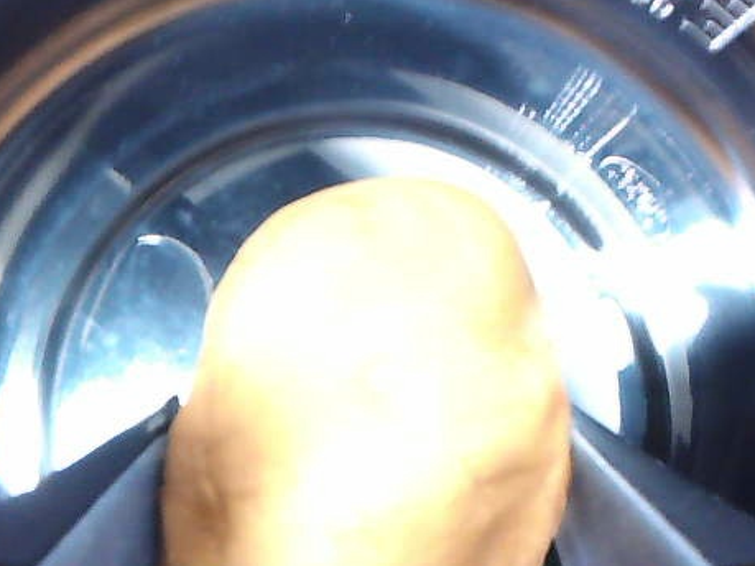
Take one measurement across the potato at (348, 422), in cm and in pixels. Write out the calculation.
Physical size ≈ 5.8 cm
Endpoints: (175, 422), (569, 422)
Size in the image = 569 - 175 = 394 px
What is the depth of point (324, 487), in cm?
9.0
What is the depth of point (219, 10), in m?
0.147
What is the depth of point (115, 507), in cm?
10.2
